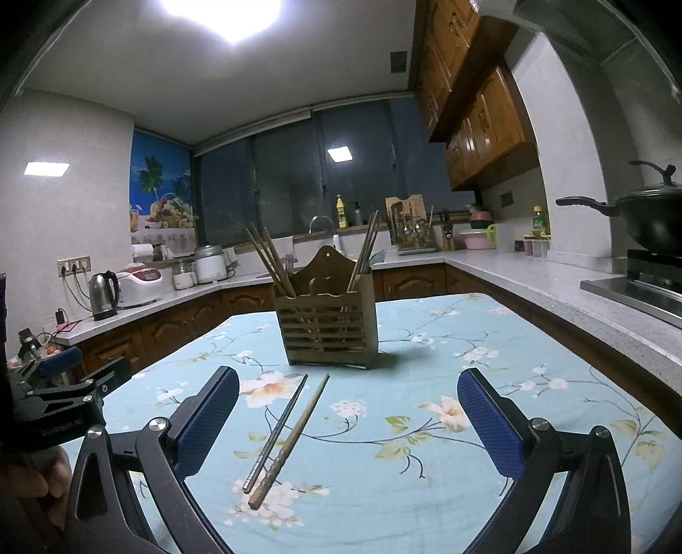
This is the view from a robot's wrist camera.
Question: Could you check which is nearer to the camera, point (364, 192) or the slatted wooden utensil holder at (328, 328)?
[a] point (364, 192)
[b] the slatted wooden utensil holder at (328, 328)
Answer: [b] the slatted wooden utensil holder at (328, 328)

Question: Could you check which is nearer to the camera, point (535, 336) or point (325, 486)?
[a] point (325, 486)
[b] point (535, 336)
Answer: [a] point (325, 486)

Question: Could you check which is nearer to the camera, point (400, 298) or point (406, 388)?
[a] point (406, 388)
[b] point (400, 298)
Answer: [a] point (406, 388)

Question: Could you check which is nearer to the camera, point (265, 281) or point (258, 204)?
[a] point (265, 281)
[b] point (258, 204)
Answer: [a] point (265, 281)

